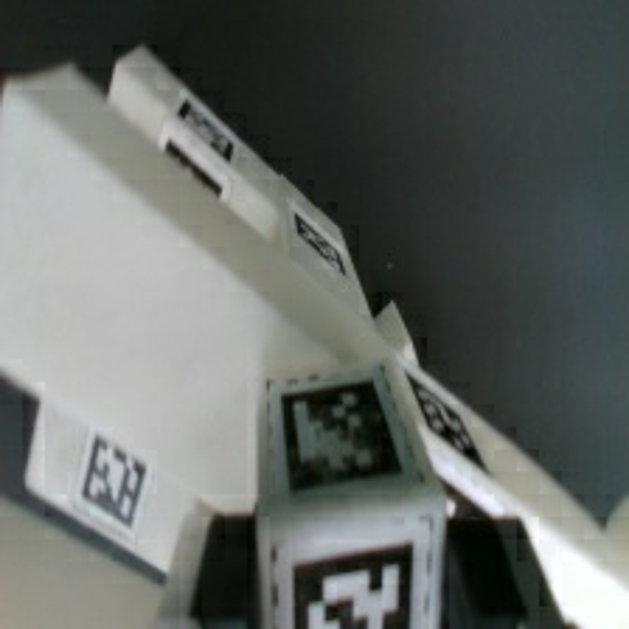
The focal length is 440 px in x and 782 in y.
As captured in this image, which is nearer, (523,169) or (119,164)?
(119,164)

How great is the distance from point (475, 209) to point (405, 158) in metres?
0.036

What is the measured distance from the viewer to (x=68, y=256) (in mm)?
92

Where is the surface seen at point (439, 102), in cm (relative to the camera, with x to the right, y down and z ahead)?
(5.2, -5.1, 19.4)

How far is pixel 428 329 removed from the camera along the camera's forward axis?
0.212 metres

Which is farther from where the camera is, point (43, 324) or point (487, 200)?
point (487, 200)

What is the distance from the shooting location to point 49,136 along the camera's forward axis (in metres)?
0.088

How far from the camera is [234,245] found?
105 mm

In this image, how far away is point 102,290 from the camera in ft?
0.309

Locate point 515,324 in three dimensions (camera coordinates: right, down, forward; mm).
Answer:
(95, 4, 216)

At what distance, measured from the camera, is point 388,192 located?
0.198 meters

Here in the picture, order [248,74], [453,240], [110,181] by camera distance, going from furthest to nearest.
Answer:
1. [453,240]
2. [248,74]
3. [110,181]

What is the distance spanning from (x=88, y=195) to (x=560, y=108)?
0.632ft

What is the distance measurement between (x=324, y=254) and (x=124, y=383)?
82 mm

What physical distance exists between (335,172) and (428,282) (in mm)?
53

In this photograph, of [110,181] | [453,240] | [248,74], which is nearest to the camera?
[110,181]

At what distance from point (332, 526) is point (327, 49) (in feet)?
0.468

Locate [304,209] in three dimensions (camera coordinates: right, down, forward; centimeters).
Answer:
(-0.6, -2.3, 18.4)

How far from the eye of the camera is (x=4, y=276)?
0.300ft

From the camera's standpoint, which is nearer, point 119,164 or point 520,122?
point 119,164

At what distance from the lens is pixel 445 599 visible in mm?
73

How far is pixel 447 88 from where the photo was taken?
0.633 ft

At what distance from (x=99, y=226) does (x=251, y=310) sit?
0.032 meters
